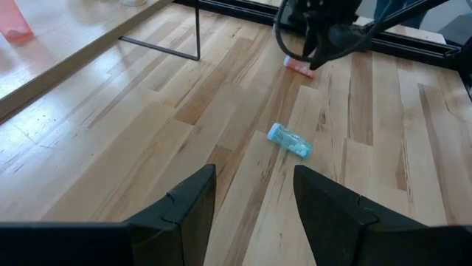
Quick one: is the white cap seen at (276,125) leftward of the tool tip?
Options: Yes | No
No
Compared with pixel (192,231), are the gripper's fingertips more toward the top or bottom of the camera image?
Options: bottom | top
top
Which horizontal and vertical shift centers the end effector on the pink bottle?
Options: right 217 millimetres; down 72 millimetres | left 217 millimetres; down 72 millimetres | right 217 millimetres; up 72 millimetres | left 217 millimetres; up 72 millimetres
left 217 millimetres; up 72 millimetres
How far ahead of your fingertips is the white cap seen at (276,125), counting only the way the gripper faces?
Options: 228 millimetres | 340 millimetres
228 millimetres
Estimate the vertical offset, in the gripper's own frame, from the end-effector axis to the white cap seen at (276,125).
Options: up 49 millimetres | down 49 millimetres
down 49 millimetres
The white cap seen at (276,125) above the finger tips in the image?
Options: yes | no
yes
